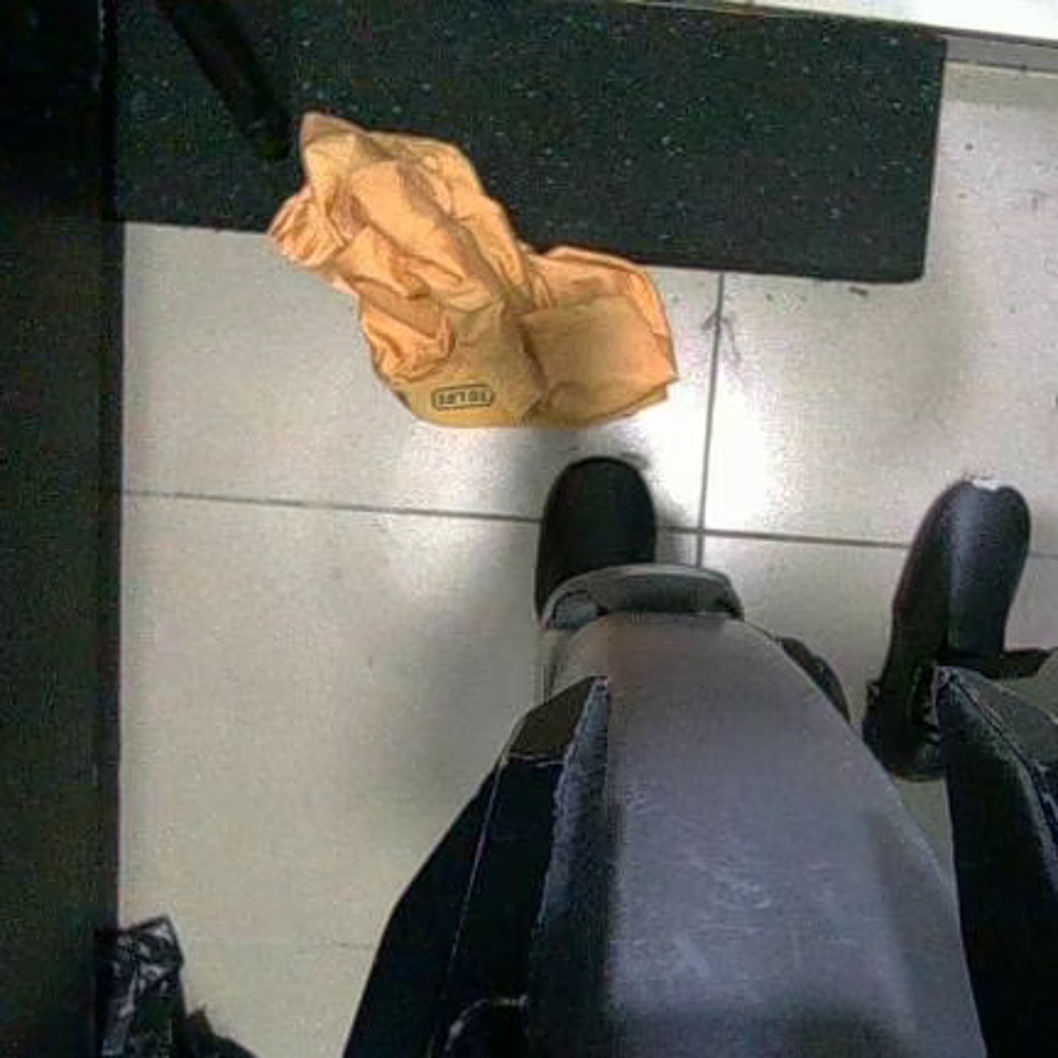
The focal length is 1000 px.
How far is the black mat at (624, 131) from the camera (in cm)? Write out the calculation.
Actual size ~ 44.7 cm
Opposite edges: (110, 88), (935, 158)
Size in the image = sqrt((935 - 110)**2 + (158 - 88)**2) = 828 px
Depth = focal length * actual size / size in the image = 1000 * 44.7 / 828 = 54.0 cm
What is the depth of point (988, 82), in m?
0.578
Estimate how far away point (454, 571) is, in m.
0.598
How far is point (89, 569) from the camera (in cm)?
55.0
